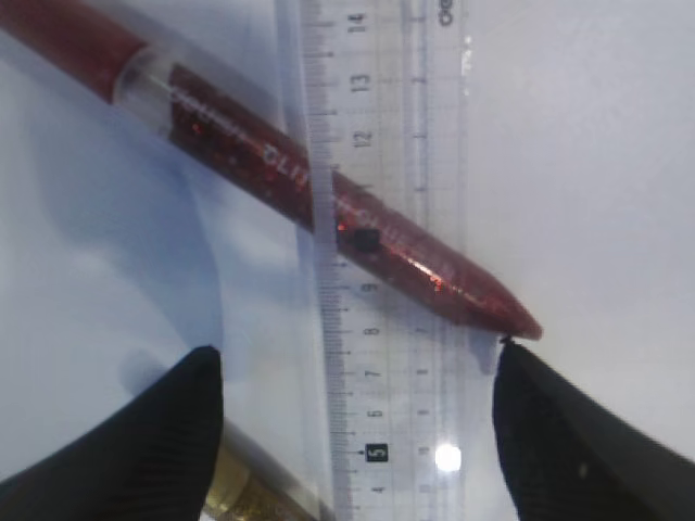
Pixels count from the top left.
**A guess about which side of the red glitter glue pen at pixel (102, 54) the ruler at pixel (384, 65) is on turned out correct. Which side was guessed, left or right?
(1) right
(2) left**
1

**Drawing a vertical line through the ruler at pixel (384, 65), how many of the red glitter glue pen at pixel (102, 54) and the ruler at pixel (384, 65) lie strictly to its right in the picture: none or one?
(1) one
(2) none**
2

